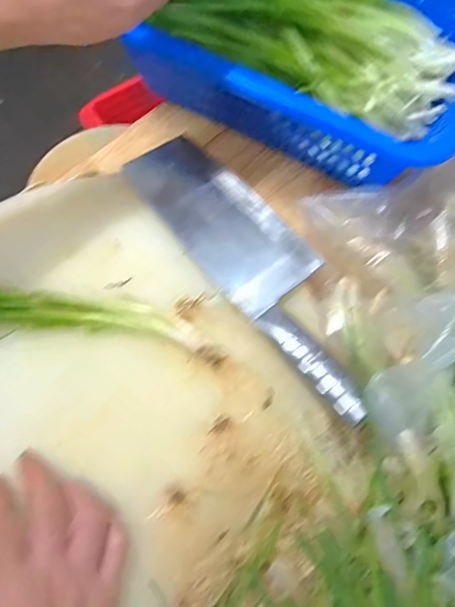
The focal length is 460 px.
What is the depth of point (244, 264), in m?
0.394
